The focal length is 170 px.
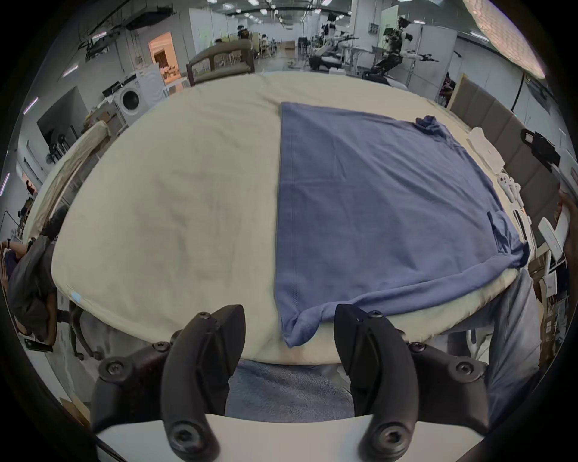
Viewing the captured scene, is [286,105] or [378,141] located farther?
[286,105]

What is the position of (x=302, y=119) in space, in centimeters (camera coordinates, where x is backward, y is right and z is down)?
(-32.4, 2.8, -24.7)

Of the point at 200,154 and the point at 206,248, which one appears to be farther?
the point at 200,154

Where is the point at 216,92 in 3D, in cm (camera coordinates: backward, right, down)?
(-49.1, -28.8, -55.4)

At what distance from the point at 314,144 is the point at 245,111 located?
0.760 feet

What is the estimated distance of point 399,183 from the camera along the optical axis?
240 millimetres

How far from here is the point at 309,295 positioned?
0.568ft

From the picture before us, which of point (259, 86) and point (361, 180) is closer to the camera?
point (361, 180)

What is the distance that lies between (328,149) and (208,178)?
0.21 metres

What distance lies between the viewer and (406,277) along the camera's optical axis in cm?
17.6

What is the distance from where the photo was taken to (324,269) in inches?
7.31

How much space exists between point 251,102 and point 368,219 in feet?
1.47

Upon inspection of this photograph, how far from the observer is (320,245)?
198mm

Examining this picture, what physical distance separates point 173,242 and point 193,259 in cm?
4.3

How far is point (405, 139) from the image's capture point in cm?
31.8

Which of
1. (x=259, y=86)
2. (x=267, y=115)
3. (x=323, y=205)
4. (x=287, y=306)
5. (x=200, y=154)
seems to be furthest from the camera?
(x=259, y=86)

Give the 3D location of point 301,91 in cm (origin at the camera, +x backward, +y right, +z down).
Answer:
(-44.1, 4.2, -46.4)

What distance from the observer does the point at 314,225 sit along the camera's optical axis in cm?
20.9

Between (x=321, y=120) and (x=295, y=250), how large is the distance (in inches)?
12.04

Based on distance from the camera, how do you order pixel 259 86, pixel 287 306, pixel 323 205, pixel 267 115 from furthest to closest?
1. pixel 259 86
2. pixel 267 115
3. pixel 323 205
4. pixel 287 306

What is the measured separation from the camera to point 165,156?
0.916 ft

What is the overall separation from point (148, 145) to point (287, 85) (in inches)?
20.42

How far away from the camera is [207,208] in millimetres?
212
